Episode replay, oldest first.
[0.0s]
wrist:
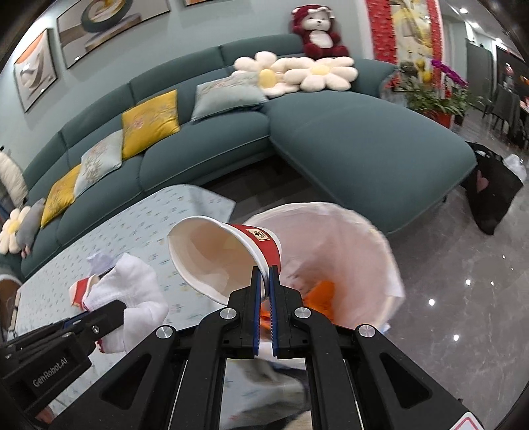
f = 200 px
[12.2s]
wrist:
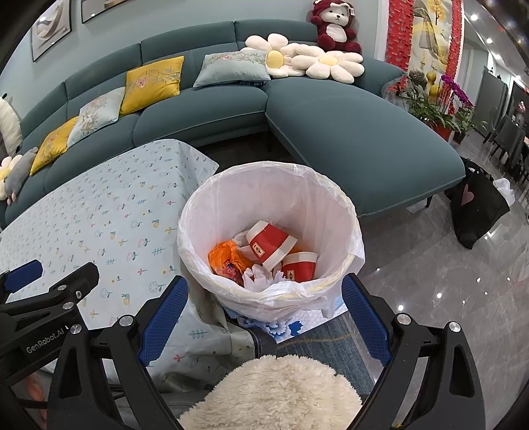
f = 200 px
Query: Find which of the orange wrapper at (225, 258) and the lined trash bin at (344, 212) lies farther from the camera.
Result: orange wrapper
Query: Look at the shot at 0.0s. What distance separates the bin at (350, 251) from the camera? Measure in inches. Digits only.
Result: 13.3
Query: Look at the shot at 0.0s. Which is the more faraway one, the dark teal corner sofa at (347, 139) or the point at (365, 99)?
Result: point at (365, 99)
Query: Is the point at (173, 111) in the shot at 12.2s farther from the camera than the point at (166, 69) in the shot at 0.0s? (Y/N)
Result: N
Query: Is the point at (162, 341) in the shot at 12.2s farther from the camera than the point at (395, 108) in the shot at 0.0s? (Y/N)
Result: N
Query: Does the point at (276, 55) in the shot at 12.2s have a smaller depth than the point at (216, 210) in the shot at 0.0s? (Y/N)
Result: N
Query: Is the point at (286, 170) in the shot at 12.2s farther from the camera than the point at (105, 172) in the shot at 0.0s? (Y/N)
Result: N
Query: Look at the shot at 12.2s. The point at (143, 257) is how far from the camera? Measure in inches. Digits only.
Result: 10.7
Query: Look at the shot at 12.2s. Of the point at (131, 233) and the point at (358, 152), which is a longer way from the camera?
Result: point at (358, 152)
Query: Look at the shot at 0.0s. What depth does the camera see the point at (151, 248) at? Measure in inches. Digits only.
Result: 15.2
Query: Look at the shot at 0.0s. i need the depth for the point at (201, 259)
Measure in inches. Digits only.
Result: 6.0
